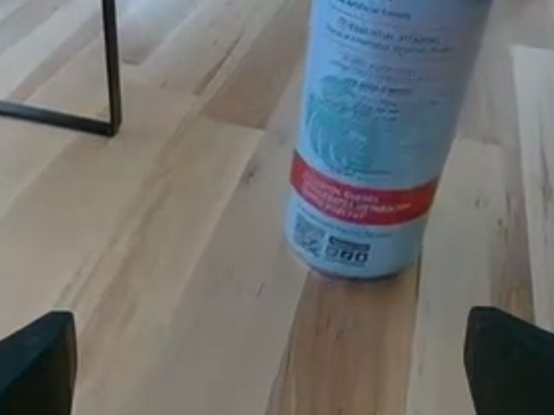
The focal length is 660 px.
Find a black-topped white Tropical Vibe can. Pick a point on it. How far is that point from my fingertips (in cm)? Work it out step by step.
Where the fingertips would meet: at (271, 345), depth ≈ 11.0 cm
Black-topped white Tropical Vibe can: at (399, 11), depth ≈ 19.1 cm
Ahead = object depth - fingertip depth = 19.1 - 11.0 = 8.1 cm
Right of the fingertips ≈ 4.6 cm
Down from the fingertips ≈ -8.4 cm
Total distance = sqrt(ahead^2 + right^2 + down^2) = sqrt(8.1^2 + 4.6^2 + (-8.4)^2) = 12.5 cm
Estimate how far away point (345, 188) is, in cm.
23.8
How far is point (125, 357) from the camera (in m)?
0.231
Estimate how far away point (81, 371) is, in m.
0.226
